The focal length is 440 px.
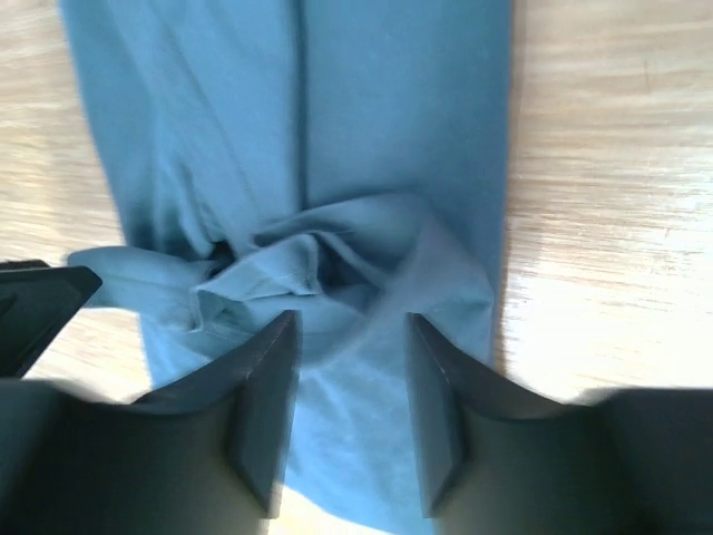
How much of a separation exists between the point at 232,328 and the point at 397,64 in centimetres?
15.7

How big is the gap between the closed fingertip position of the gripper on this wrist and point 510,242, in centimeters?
8.0

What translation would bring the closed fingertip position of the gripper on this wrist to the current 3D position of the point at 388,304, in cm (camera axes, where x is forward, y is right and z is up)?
(3.6, 1.6, 0.2)

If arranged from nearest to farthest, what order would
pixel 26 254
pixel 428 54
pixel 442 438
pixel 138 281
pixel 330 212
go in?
pixel 442 438 < pixel 428 54 < pixel 330 212 < pixel 138 281 < pixel 26 254

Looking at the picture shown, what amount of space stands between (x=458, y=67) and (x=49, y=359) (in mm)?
470

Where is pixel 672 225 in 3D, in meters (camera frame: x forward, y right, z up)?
(0.154, 0.112, 0.015)

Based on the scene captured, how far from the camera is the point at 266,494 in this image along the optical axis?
92 mm

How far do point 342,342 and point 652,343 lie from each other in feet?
0.421

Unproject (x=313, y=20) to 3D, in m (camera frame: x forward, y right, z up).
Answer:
(0.179, -0.018, 0.102)

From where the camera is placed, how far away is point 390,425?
0.684 feet

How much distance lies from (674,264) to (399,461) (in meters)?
0.147

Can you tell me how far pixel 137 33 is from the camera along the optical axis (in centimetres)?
21.7

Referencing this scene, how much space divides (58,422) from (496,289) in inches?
6.79

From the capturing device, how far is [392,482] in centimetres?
21.8

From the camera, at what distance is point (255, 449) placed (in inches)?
3.23

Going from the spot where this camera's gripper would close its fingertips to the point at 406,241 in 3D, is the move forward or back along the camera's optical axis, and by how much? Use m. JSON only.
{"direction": "forward", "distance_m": 0.038}

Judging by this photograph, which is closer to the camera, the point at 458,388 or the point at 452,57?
the point at 458,388

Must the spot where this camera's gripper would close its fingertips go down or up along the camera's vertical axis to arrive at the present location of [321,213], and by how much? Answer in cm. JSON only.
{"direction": "up", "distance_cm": 4.2}

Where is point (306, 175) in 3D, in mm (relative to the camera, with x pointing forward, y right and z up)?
(202, -24, 42)

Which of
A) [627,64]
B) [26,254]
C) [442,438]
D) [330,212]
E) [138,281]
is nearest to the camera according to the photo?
[442,438]

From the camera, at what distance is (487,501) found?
6.1cm

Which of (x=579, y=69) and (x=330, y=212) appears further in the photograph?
(x=330, y=212)

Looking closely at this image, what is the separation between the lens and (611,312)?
17.4 centimetres

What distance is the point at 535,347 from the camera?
0.194 metres

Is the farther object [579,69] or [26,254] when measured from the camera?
[26,254]

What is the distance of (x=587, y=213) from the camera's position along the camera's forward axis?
16.6 centimetres

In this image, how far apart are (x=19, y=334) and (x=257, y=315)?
10.2 cm
